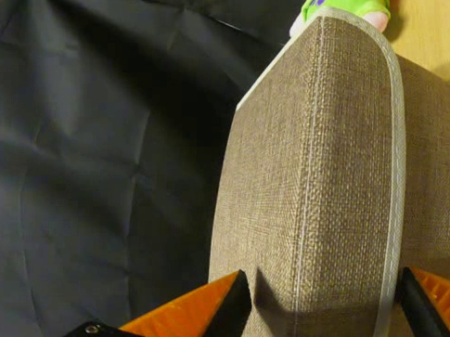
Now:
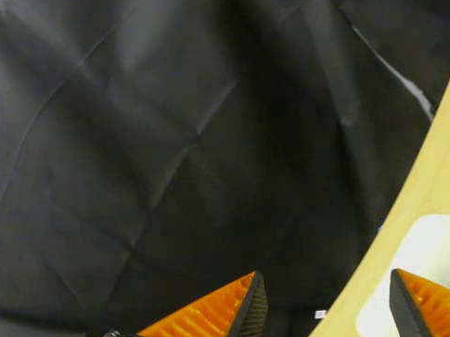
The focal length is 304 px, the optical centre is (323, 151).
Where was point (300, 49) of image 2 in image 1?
[191, 64]
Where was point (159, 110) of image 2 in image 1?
[102, 156]
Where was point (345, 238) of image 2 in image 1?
hidden
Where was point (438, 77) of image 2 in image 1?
hidden
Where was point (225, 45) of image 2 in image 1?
[129, 87]
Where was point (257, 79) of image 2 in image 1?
[166, 102]
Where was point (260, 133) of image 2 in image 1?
[187, 144]
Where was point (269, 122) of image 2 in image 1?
[191, 132]
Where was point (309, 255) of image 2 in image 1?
hidden
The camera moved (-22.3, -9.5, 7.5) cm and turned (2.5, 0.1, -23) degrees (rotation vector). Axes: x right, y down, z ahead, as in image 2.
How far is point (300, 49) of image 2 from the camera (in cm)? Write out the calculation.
In image 1: (191, 64)
Lens distortion: too large to triangulate
Estimated depth ≈ 88.6 cm
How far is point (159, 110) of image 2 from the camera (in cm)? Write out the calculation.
In image 1: (102, 156)
Lens distortion: too large to triangulate
Estimated depth ≈ 68.0 cm
